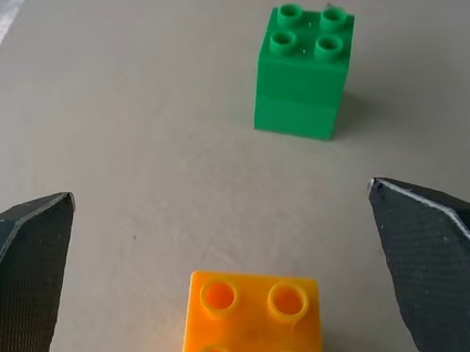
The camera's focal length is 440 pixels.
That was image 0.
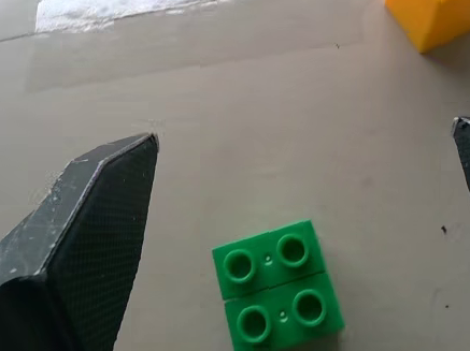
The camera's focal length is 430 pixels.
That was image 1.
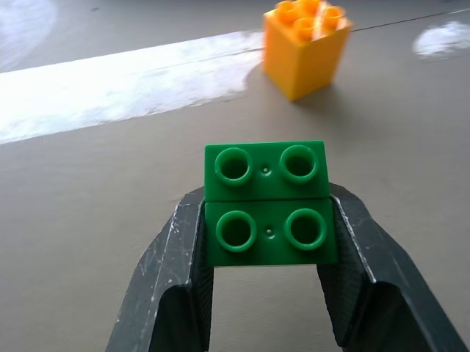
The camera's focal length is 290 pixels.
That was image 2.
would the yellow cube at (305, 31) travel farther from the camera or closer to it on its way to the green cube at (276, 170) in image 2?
Closer.
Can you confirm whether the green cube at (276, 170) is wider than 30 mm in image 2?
No.
